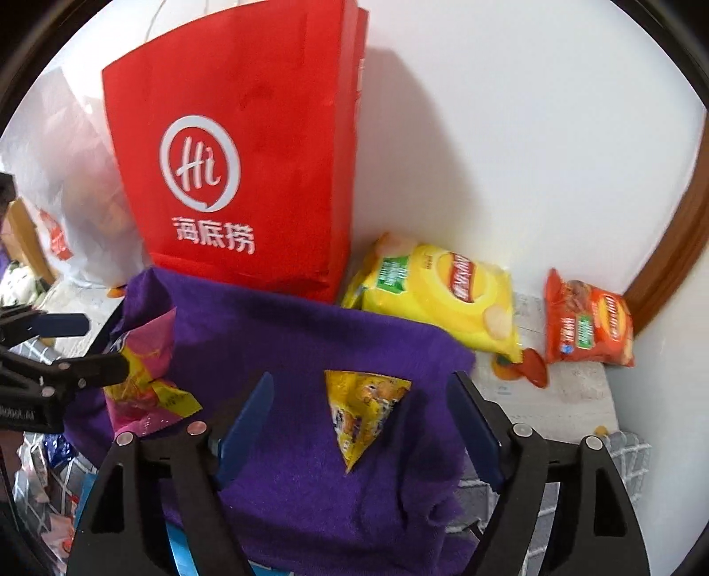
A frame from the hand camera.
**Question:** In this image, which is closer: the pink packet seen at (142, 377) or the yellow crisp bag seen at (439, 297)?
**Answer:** The pink packet

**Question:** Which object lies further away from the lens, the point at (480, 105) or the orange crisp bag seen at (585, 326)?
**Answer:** The orange crisp bag seen at (585, 326)

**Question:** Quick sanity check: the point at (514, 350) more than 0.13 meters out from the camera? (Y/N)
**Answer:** Y

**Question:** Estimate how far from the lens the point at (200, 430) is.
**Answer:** Approx. 0.067 meters

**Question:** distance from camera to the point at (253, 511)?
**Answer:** Approx. 0.140 meters

